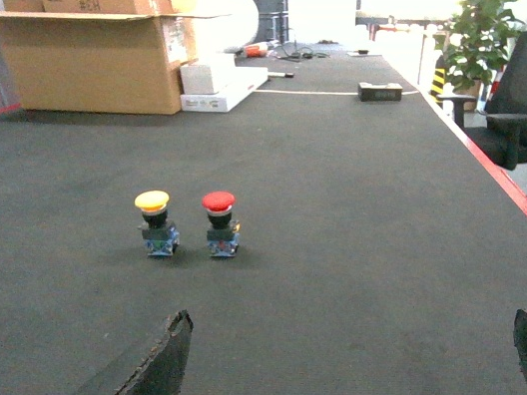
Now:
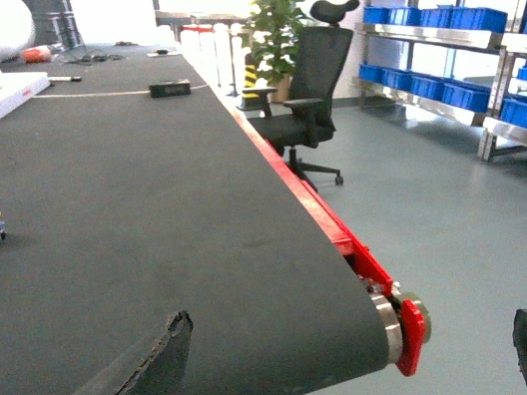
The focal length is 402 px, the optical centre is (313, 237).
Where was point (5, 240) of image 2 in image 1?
[237, 254]
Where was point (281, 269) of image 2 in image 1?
out of view
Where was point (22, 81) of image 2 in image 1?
[249, 75]
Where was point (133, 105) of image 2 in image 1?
[343, 107]
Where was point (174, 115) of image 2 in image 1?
[387, 124]
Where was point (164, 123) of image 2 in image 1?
[378, 132]
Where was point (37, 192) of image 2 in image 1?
[262, 197]
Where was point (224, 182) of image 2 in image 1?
[461, 221]
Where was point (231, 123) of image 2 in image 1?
[453, 141]
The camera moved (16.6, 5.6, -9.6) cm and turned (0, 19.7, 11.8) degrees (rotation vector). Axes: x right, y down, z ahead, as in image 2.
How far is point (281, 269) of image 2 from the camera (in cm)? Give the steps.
Match in image 1: out of view, so can't triangulate
Depth by eye ≈ 50.2 cm
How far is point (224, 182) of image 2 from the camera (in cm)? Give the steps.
Match in image 1: (461, 221)
Lens distortion: small
Corrected for the turn = (461, 221) rotated by (0, -19.7, -11.8) degrees = (312, 208)
Shift in x = 312 - 224 = 88 px
Pixels from centre = 312 - 313 = -1 px
Depth = (focal length × move right - pixels from centre × move ahead) / shift = (402 × 16.6 - (-1) × (-9.6)) / 88 = (6673.2 - 9.6) / 88 = 6663.6 / 88 = 75.7 cm
